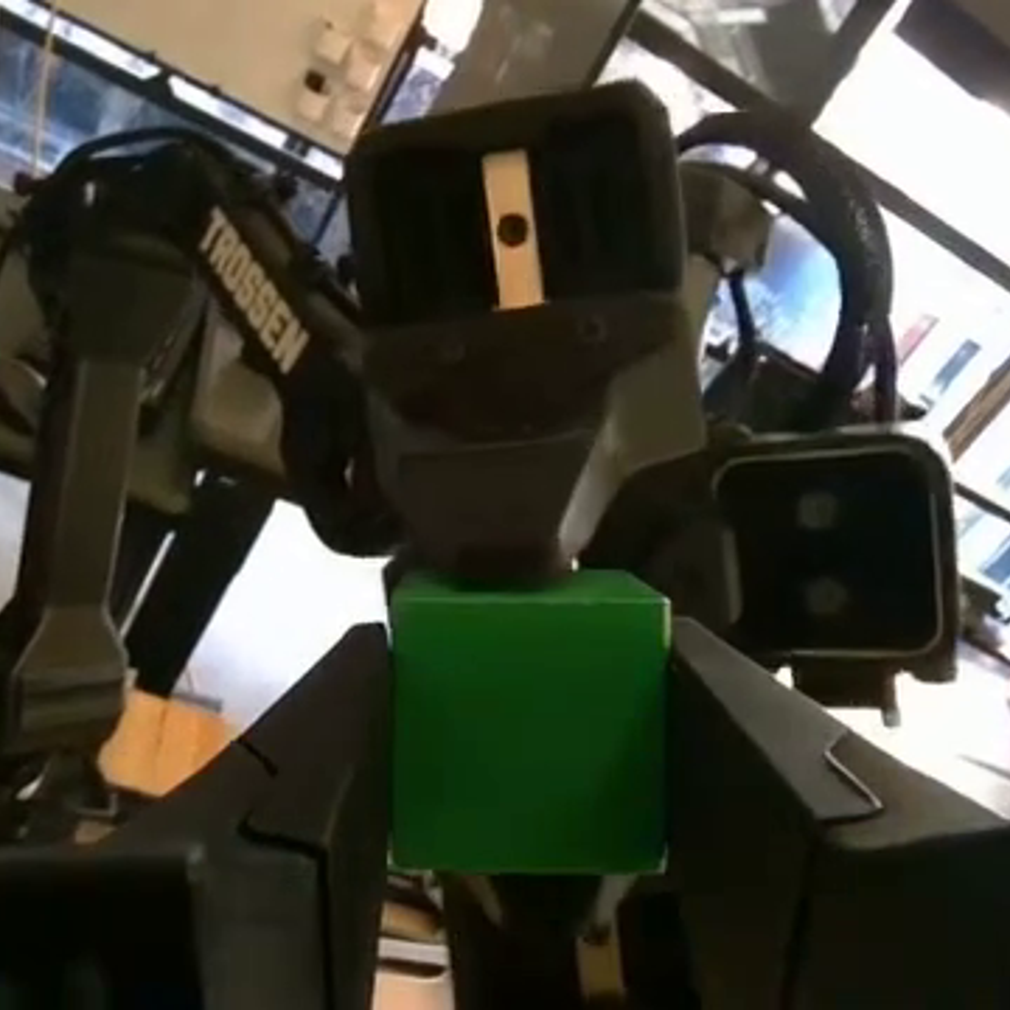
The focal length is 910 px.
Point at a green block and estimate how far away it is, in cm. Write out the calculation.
Position in the image: (531, 669)
Endpoints: (530, 593), (530, 871)
Apparent span = 871 − 593 = 278 px
Physical span ≈ 2.9 cm
Distance = focal length × physical span / apparent span = 910 × 2.9 / 278 = 9.5 cm
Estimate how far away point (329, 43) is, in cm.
270.5
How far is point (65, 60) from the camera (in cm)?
280.3
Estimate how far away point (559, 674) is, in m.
0.096
